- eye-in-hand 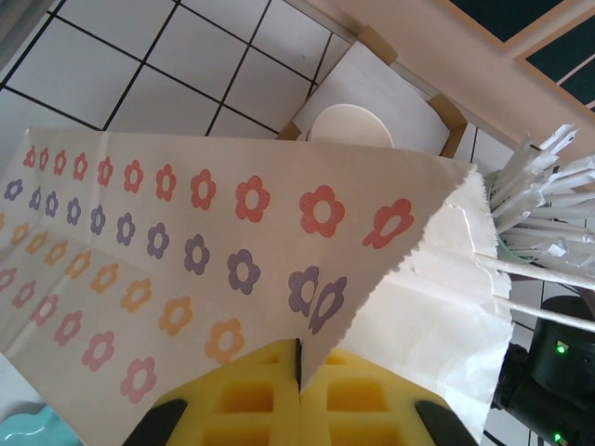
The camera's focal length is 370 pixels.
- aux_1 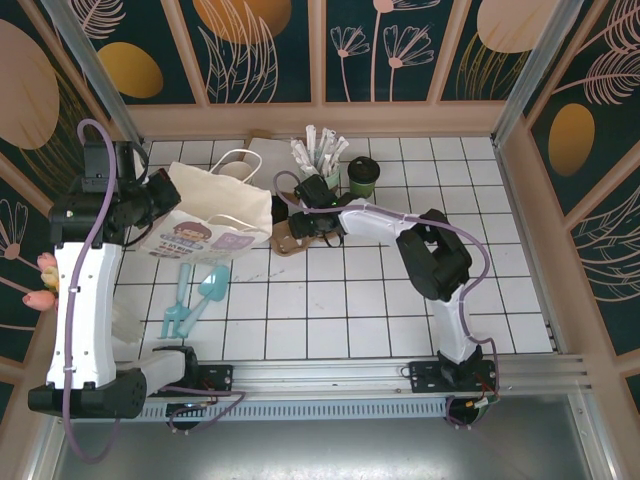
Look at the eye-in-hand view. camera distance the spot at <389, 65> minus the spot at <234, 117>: 13 centimetres
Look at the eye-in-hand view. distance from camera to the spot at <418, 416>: 6 centimetres
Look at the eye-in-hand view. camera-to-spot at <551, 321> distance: 27 centimetres
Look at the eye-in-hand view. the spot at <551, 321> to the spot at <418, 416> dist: 28 centimetres
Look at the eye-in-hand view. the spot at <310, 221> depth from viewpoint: 12 centimetres
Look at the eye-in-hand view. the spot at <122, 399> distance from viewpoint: 15 centimetres
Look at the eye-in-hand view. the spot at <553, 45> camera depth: 51 centimetres
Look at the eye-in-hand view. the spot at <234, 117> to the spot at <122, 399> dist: 37 centimetres
